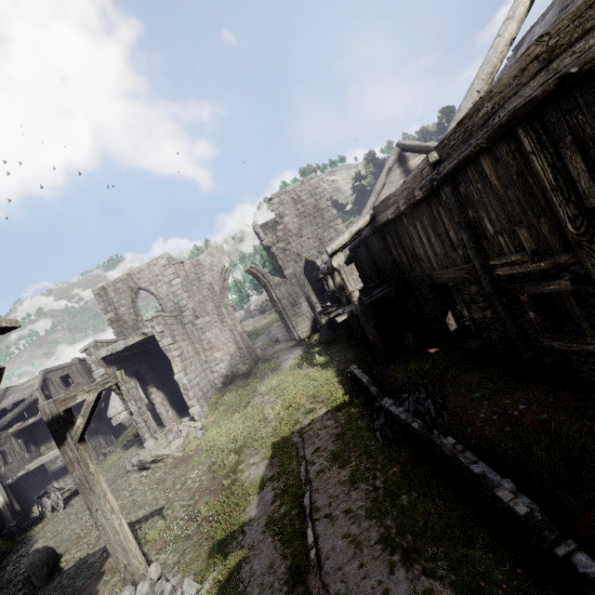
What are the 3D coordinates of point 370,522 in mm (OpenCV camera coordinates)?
(1313, 4039, 5352)

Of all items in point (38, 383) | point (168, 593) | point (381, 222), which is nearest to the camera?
point (168, 593)

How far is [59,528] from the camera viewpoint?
13.2m

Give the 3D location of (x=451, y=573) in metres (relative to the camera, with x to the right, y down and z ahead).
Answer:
(2.05, 3.67, 3.96)

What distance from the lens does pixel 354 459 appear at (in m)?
7.14

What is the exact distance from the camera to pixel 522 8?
709 cm

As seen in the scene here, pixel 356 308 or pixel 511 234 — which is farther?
pixel 356 308

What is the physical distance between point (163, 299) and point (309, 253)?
1154 centimetres

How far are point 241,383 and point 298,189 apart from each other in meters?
15.4

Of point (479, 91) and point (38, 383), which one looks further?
point (38, 383)

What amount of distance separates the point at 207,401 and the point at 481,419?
15919 millimetres

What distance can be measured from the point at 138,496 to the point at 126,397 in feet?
21.3

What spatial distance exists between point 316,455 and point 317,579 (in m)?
3.27

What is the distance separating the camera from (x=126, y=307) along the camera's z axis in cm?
2181

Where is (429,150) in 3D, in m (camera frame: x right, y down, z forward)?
(6.82, -7.58, 15.31)

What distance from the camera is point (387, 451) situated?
7.07 meters

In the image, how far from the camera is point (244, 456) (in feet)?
33.6

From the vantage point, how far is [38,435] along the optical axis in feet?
72.8

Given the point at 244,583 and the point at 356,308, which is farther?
the point at 356,308

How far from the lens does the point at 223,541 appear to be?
657 centimetres

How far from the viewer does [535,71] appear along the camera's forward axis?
14.0 feet

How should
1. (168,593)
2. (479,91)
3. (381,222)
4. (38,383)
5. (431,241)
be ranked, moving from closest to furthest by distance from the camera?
(168,593) → (479,91) → (431,241) → (381,222) → (38,383)

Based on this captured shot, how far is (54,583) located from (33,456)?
16.8 m
